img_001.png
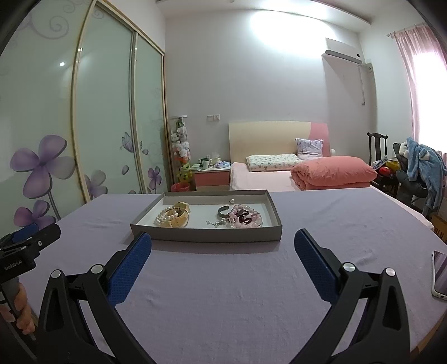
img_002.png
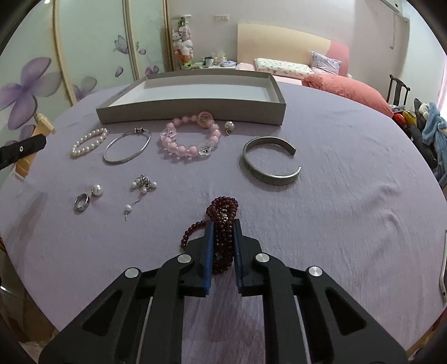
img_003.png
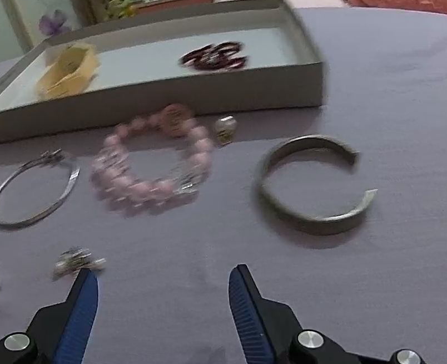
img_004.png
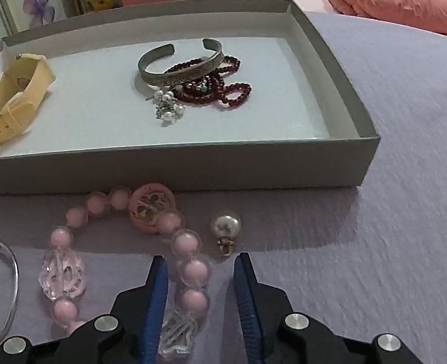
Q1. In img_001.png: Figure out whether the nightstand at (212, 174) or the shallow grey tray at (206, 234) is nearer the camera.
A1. shallow grey tray

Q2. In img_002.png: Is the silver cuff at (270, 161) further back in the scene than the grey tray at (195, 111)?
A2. no

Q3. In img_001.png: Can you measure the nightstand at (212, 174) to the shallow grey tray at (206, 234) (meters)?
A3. 1.8

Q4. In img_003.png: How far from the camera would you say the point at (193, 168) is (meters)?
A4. 0.2

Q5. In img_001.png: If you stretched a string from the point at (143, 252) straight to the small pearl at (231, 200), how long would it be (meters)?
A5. 0.4

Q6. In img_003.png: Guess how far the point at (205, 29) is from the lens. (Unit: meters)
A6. 0.4

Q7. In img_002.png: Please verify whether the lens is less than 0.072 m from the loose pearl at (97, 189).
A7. no

